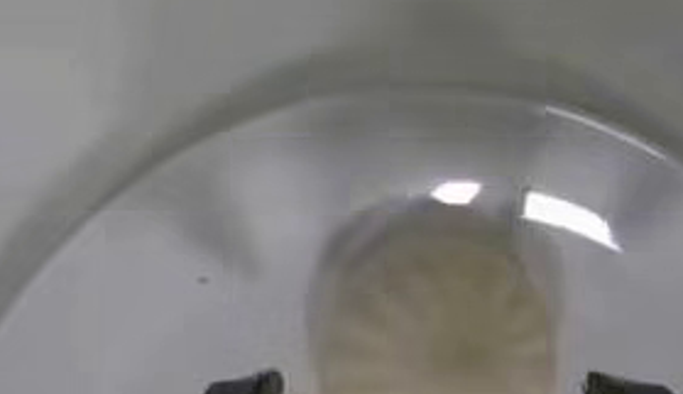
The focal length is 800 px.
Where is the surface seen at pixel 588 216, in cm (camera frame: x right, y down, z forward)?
(8.5, 0.7, 26.8)

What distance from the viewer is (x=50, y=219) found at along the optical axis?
0.275 m

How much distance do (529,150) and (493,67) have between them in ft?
0.123

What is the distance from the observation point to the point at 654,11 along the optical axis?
0.938 feet

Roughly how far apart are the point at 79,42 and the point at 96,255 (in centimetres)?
7.3

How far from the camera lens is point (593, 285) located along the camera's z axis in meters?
0.273

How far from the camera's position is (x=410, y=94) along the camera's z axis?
0.875ft

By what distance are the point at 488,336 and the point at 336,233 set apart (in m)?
0.064

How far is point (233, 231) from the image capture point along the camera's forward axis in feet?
0.876

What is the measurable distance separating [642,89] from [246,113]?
14.3cm

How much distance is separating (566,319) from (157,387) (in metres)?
0.141

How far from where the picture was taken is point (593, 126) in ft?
0.849

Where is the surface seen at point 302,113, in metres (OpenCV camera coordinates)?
(-0.012, -0.027, 0.263)

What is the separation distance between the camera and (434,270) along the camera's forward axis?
274 mm

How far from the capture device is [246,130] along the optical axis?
10.30 inches

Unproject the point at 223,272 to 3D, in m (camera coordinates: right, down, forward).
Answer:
(-0.038, 0.025, 0.268)

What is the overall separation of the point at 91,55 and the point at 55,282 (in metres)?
0.077

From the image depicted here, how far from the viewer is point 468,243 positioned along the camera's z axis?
27.3 cm
